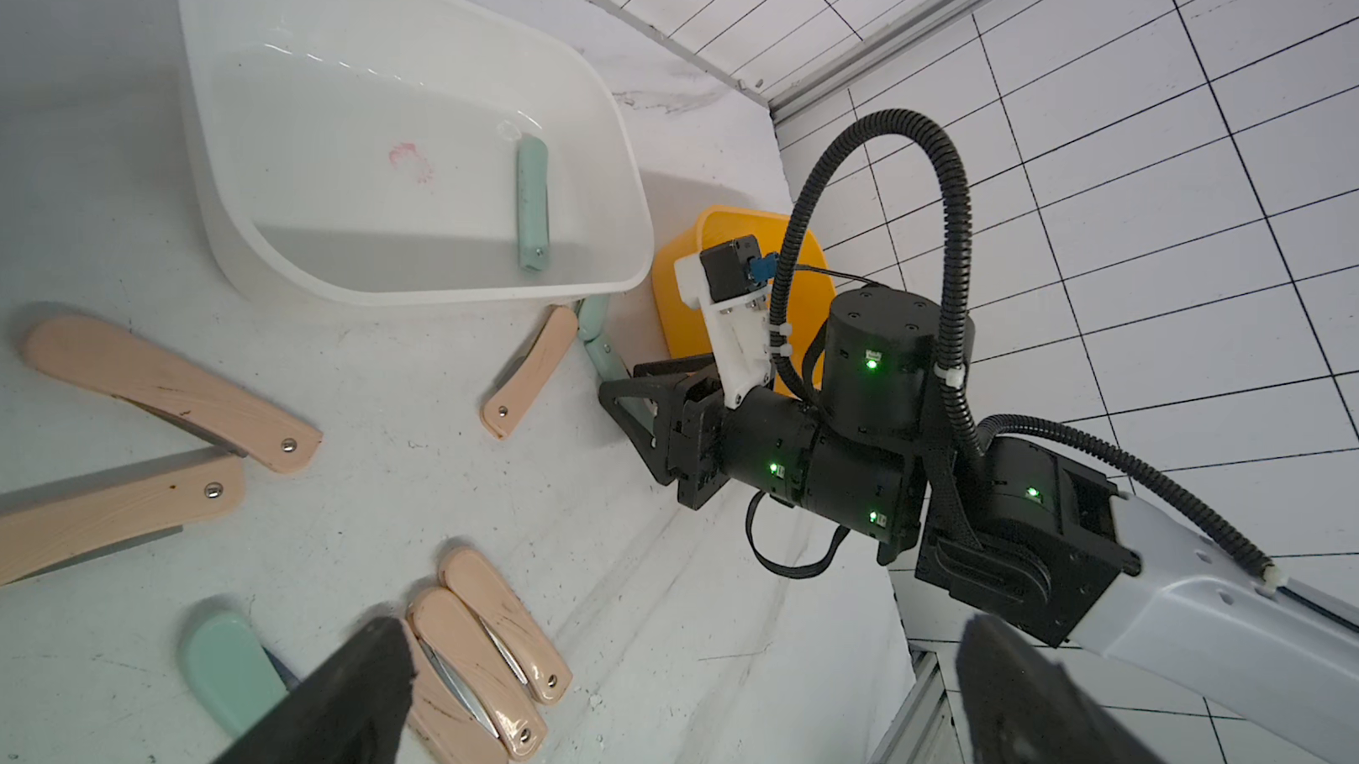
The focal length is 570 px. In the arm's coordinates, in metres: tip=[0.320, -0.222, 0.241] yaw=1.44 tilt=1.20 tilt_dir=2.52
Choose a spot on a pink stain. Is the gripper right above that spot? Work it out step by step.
Pink stain: pixel (410, 165)
Where the gripper would land: (241, 647)
Gap right in the image ~ 0.012 m
Gap up in the image ~ 0.234 m
Image right, in the arm's axes = (cos(yaw), sin(yaw)) = (cos(1.44), sin(1.44)) = (0.130, 0.991)
Image up, in the arm's axes = (-sin(yaw), cos(yaw)) = (-0.991, 0.130)
Move = gap right * image right + gap up * image up = 0.012 * (0.130, 0.991) + 0.234 * (-0.991, 0.130) = (-0.230, 0.042) m
New position = tip + move = (0.320, -0.222) + (-0.230, 0.042) = (0.090, -0.180) m
Length of the move = sqrt((-0.230)**2 + 0.042**2) = 0.234 m
Lined up (within 0.02 m)? 0.234 >= 0.02, so no
